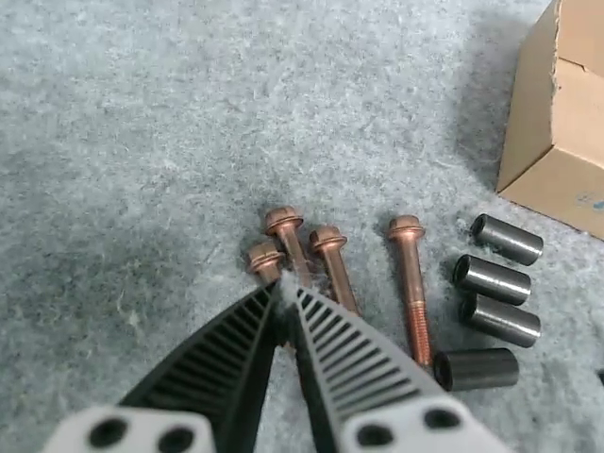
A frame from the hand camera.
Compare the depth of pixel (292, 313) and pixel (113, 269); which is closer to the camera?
That would be pixel (292, 313).
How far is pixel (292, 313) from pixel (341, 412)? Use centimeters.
It comes to 4.1 cm.
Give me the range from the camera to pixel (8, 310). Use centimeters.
Looks like 18.5 cm.
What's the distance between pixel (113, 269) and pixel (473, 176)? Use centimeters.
Roughly 21.0 cm.
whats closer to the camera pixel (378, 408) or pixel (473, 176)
Pixel (378, 408), by the look of it.
